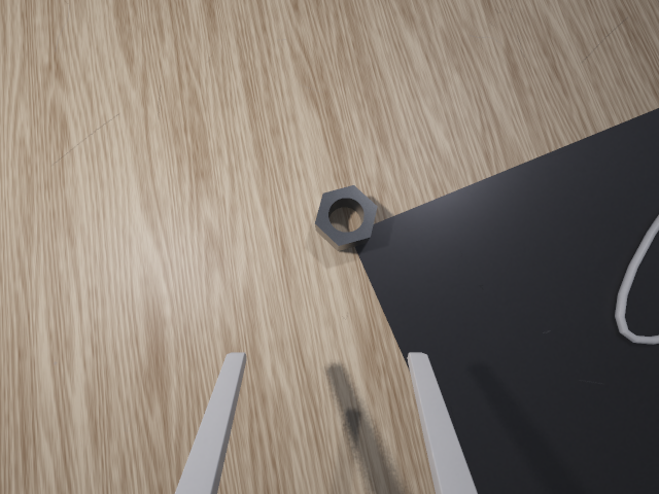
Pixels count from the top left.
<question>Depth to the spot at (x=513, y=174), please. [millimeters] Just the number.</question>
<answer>202</answer>
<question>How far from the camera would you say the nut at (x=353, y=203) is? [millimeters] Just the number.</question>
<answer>186</answer>
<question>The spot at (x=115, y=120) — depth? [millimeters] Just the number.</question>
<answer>208</answer>
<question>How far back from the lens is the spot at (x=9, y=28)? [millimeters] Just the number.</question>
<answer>221</answer>
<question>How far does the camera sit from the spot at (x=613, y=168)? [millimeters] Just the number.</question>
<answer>203</answer>
